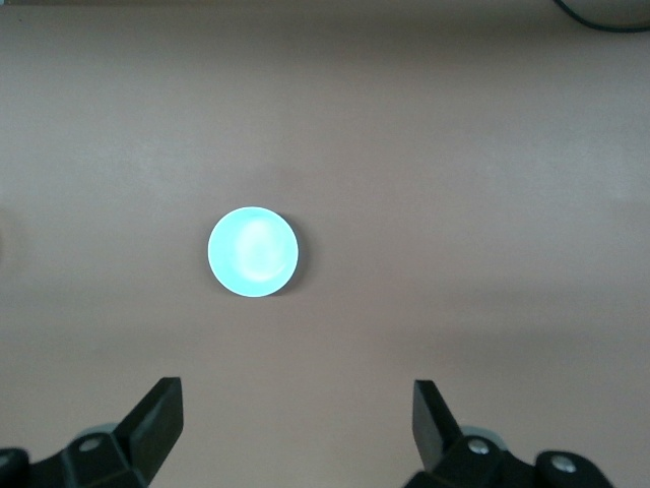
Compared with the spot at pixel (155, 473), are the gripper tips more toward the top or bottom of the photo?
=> top
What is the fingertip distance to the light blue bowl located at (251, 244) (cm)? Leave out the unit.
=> 40.5
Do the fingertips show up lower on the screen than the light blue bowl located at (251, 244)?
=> yes
